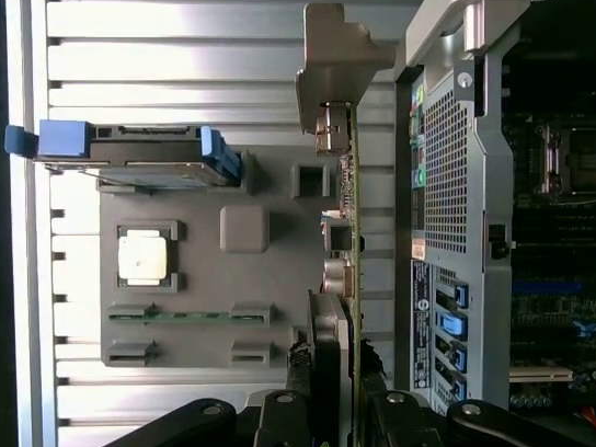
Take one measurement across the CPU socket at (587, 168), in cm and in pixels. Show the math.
True span ≈ 7.4 cm
Opposite edges: (587, 199), (588, 119)
Span in pixels = √((588 − 587)² + (199 − 119)²) = 80 px
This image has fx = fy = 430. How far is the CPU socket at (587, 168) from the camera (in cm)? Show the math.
Depth = focal length × true span / span in pixels = 430 × 7.4 / 80 = 39.8 cm
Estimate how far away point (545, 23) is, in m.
0.315
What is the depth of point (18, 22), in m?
0.398
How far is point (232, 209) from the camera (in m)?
0.264
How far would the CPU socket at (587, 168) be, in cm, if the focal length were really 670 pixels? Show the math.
Depth = focal length × true span / span in pixels = 670 × 7.4 / 80 = 62.0 cm
